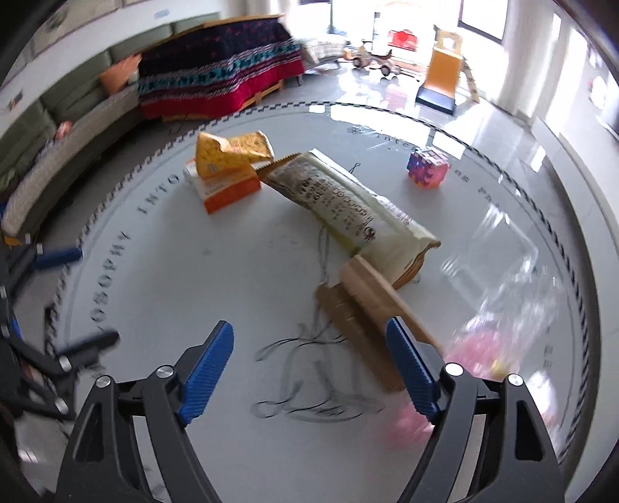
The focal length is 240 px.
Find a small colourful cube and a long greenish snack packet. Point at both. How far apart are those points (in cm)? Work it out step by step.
Small colourful cube: pixel (427, 168), depth ~ 24.2 cm
Long greenish snack packet: pixel (348, 205), depth ~ 18.8 cm
Offset in the image plane ~ 12.6 cm
Depth offset = 24.2 - 18.8 = 5.4 cm
Straight-line distance = sqrt(offset in the image plane**2 + depth offset**2) = sqrt(12.6**2 + 5.4**2) = 13.7 cm
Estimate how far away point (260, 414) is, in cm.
14.3
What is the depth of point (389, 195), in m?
0.25
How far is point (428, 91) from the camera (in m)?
1.52
